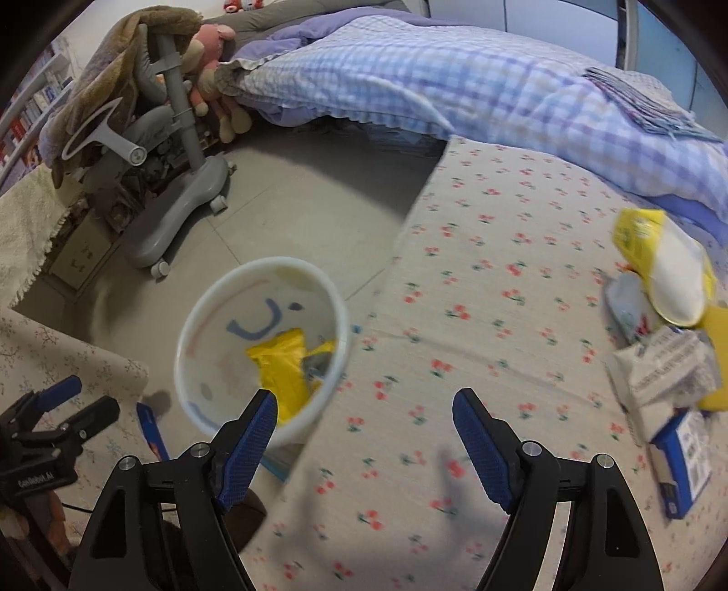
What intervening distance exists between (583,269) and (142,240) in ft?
3.910

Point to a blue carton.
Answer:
(683,455)

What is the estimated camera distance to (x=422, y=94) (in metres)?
0.395

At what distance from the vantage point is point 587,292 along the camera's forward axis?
0.182m

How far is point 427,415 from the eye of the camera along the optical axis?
171mm

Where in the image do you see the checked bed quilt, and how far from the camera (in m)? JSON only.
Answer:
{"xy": [455, 87], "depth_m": 0.347}

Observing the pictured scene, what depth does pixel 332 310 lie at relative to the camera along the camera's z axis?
9.21 inches

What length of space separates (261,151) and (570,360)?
136.4cm

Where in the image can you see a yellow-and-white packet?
[664,268]

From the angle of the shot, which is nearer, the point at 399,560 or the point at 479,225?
the point at 399,560

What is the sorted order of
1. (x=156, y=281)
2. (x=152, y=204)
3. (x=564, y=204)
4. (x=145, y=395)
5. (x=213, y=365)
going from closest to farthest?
(x=564, y=204)
(x=213, y=365)
(x=145, y=395)
(x=156, y=281)
(x=152, y=204)

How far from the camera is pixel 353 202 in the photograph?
2.448ft

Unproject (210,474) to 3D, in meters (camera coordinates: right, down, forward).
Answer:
(-0.045, 0.044, 0.063)

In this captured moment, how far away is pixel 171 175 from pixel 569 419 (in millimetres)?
1695

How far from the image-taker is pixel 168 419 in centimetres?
54.1

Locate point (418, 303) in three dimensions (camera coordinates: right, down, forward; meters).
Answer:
(0.040, -0.013, 0.215)

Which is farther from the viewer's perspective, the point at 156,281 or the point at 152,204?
the point at 152,204

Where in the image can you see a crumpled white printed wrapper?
[669, 368]

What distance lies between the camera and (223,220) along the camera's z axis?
0.846 m

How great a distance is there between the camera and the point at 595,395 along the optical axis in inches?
5.76

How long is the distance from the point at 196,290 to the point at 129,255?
421mm
